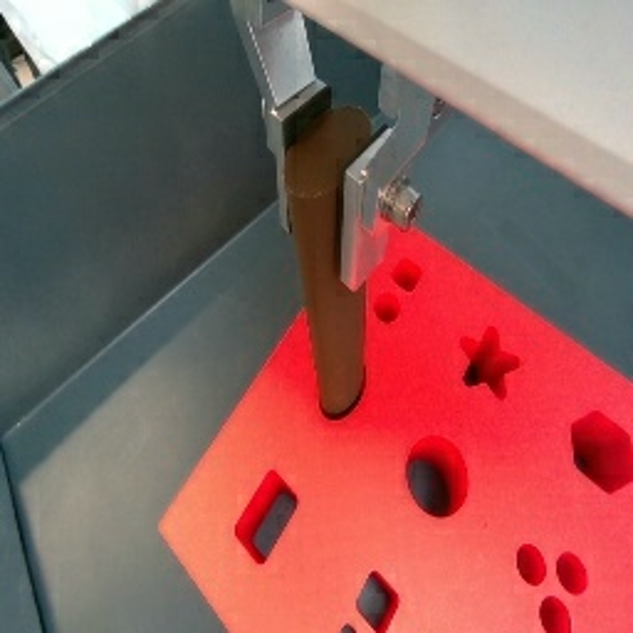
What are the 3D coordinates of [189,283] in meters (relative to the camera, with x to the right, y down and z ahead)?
(-0.107, -0.022, 0.343)

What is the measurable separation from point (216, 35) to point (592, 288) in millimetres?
326

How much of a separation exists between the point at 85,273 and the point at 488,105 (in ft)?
0.987

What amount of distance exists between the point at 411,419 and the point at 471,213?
0.592 feet

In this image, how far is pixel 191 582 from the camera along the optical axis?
0.255 meters

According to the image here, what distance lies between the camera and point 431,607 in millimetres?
198

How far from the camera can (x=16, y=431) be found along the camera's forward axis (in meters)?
0.305

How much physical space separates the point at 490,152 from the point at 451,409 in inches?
8.96

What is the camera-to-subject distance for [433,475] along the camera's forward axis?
25.9 centimetres

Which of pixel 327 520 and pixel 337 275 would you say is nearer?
pixel 337 275

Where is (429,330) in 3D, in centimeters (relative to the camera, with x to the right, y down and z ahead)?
(7.9, 0.7, 25.4)

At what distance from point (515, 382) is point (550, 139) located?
20.0 cm

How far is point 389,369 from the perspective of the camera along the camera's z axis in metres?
0.247

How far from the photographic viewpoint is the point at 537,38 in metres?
0.061

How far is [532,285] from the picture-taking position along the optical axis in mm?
314

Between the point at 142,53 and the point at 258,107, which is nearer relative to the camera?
the point at 142,53

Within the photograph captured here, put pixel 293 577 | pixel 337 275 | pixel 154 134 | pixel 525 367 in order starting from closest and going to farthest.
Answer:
pixel 337 275
pixel 293 577
pixel 525 367
pixel 154 134

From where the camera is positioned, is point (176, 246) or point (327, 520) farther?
point (176, 246)

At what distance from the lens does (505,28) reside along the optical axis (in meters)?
0.063

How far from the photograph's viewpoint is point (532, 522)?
0.682 feet

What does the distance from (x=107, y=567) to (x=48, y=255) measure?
169 mm

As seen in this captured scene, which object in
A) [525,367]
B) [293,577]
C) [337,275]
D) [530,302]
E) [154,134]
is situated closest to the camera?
[337,275]

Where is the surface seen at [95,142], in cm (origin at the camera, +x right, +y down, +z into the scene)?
(-14.6, -8.9, 26.0)
